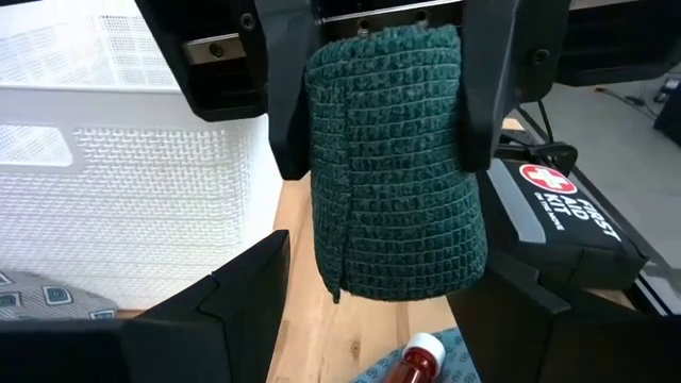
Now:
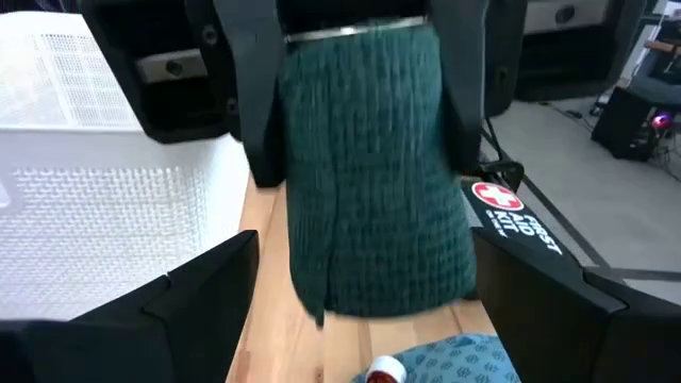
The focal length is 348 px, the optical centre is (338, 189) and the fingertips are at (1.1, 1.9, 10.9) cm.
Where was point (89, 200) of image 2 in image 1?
[142, 161]
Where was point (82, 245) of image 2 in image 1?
[135, 206]
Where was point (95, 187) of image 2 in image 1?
[147, 149]
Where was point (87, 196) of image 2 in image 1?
[140, 157]
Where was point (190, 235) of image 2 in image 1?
[234, 201]
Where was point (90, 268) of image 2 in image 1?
[142, 229]
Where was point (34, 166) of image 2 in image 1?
[94, 126]
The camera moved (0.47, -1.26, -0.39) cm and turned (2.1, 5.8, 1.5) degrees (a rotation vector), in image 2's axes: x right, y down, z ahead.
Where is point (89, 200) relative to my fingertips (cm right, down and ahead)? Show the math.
In image 1: (142, 161)
Lens distortion: small
Corrected for the turn = (142, 161) rotated by (-2.1, -5.8, -1.5) degrees = (93, 178)
Parallax in y = 178 - 200 = -22 px
Pixels from centre = 178 - 189 = -11 px
Depth = (focal length * move down - pixels from centre * move ahead) / parallax = (348 * (-1.26) - (-11) * (-0.39)) / (-22) = (-438.48 - 4.29) / (-22) = -442.77 / (-22) = 20.1 cm
Right of the camera: about -14.6 cm
Down from the camera: about 0.6 cm
Offset = (right, down, depth) - fingertips = (-14.6, 0.6, 20.1) - (1.1, 1.9, 10.9) = (-15.7, -1.3, 9.2) cm
Between the fingers? no
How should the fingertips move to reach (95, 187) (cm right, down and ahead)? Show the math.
In image 1: (147, 149)
Lens distortion: small, but the shift is too small to rely on once the turn is undone
Depth by eye: about 19.6 cm
Right of the camera: about -13.9 cm
Down from the camera: about -0.1 cm
Offset = (right, down, depth) - fingertips = (-13.9, -0.1, 19.6) - (1.1, 1.9, 10.9) = (-15.0, -2.0, 8.7) cm
Between the fingers? no
